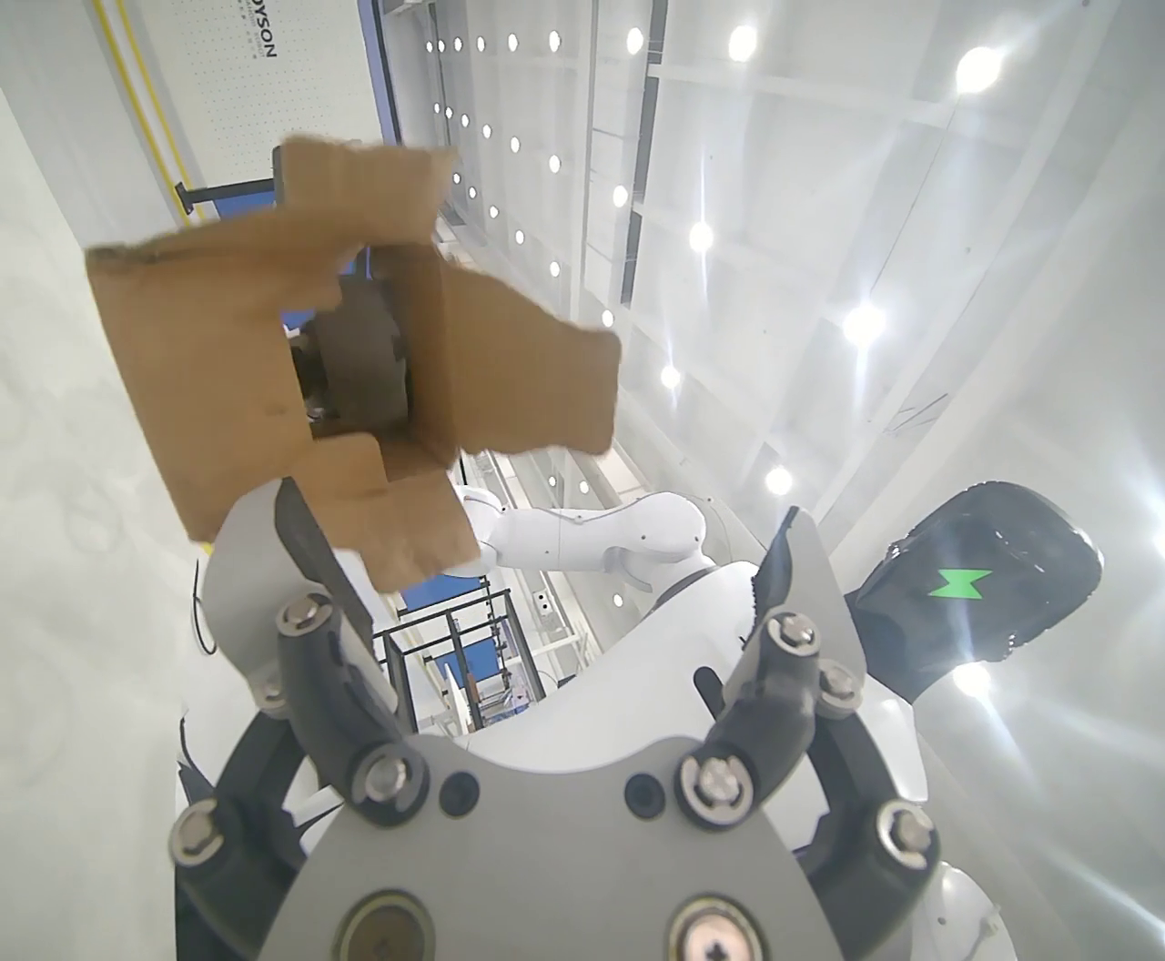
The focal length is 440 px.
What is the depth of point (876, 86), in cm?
288.4
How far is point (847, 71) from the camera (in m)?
2.979
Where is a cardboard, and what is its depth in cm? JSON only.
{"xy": [187, 305], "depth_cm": 10.2}
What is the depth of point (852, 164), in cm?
321.0
